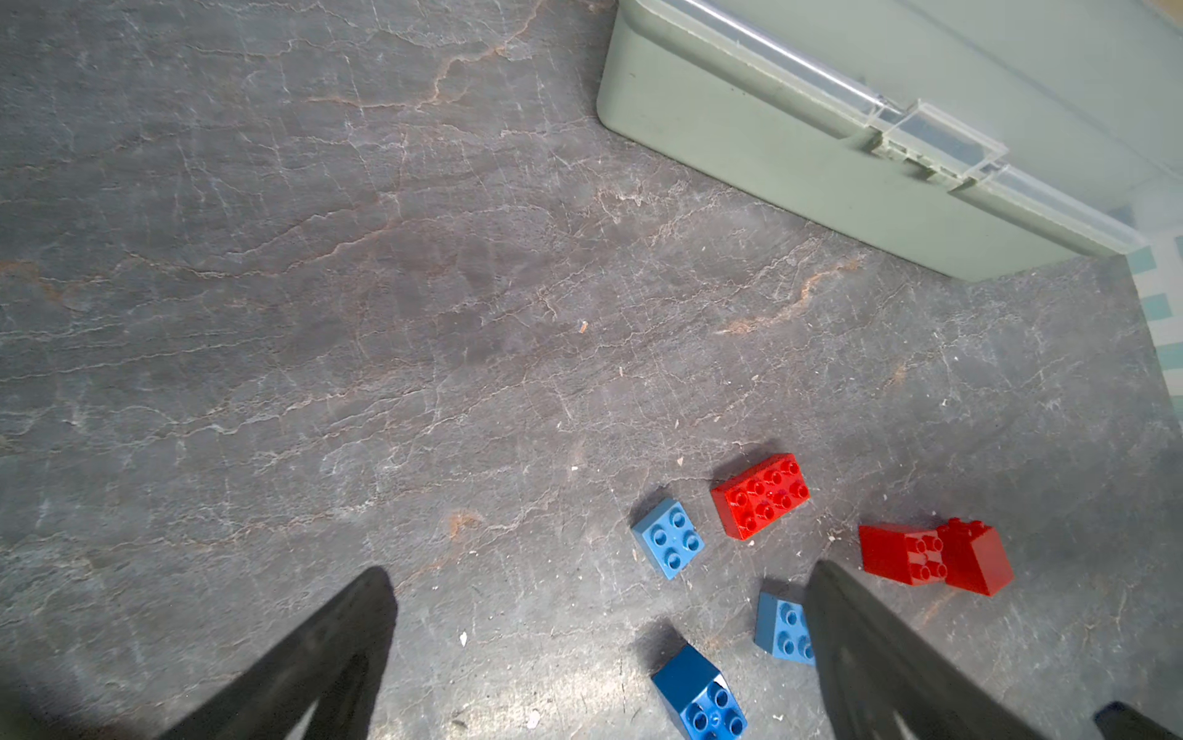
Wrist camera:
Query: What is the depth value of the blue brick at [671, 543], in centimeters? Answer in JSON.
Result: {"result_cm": 25.6}
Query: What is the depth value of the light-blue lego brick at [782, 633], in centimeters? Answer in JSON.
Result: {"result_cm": 27.0}
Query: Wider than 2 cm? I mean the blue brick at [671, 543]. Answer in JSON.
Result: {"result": true}
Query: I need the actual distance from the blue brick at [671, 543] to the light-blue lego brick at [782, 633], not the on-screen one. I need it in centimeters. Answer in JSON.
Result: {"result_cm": 9.8}
